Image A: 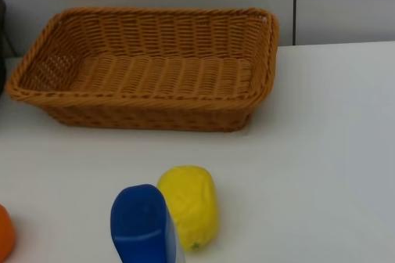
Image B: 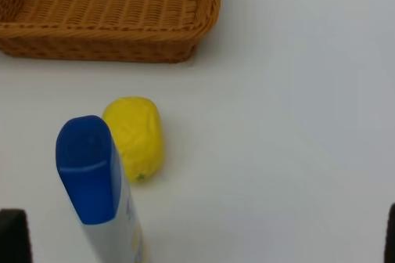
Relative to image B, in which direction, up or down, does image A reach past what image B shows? Up
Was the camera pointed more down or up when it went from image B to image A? Up
